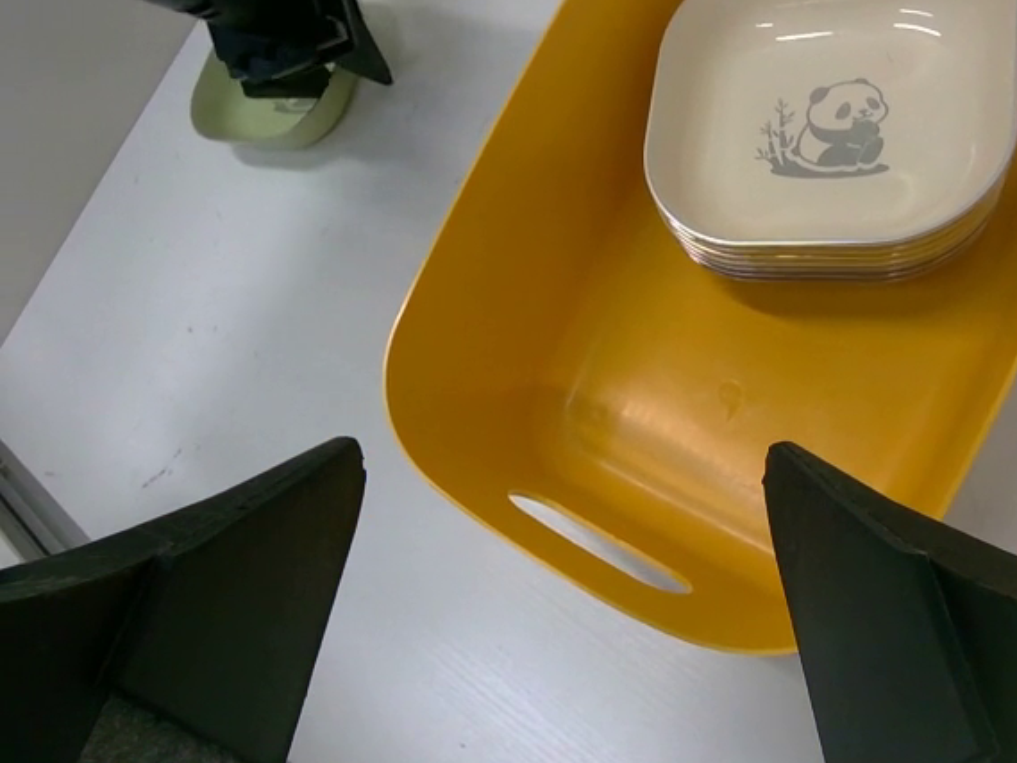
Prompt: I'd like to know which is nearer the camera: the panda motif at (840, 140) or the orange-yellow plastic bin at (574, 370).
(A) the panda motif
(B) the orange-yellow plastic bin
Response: A

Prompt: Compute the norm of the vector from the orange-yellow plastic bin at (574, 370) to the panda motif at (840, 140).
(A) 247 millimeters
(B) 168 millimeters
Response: B

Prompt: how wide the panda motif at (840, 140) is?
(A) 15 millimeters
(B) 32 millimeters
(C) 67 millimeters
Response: B

